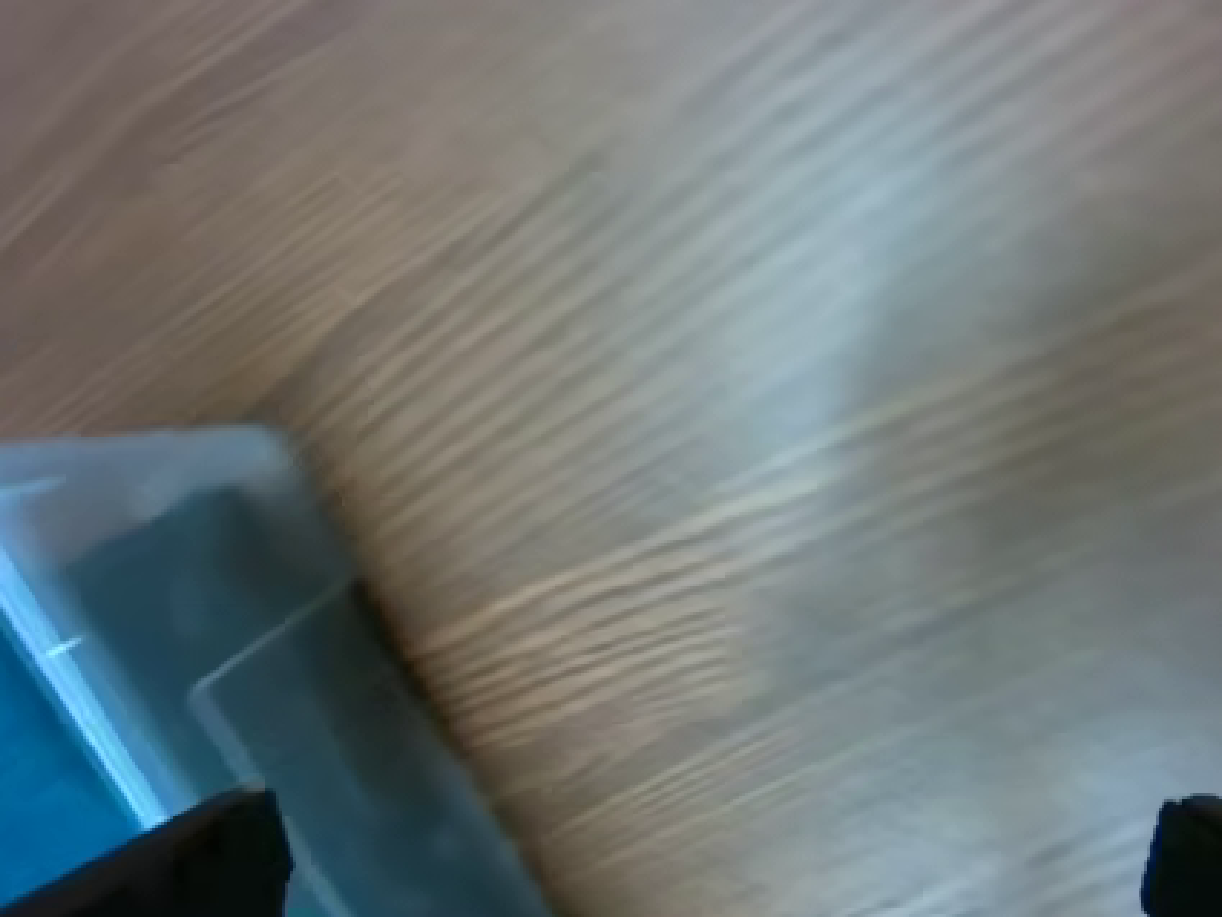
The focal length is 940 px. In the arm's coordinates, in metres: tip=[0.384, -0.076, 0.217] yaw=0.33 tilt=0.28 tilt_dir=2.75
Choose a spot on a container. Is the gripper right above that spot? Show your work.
Container: at (352, 766)
Where the gripper would land: (866, 447)
Offset right in the image ≈ -0.166 m
Offset up in the image ≈ -0.109 m
Image right, in the arm's axes = (cos(yaw), sin(yaw)) = (cos(0.33), sin(0.33)) = (0.946, 0.324)
Image up, in the arm's axes = (-sin(yaw), cos(yaw)) = (-0.324, 0.946)
Move = offset right × image right + offset up × image up = -0.166 × (0.946, 0.324) + (-0.109) × (-0.324, 0.946) = (-0.122, -0.157) m
New position = tip + move = (0.384, -0.076) + (-0.122, -0.157) = (0.262, -0.233) m
Length of the move = √((-0.122)² + (-0.157)²) = 0.199 m
Lined up (within 0.02 m)? 0.199 ≥ 0.02, so no
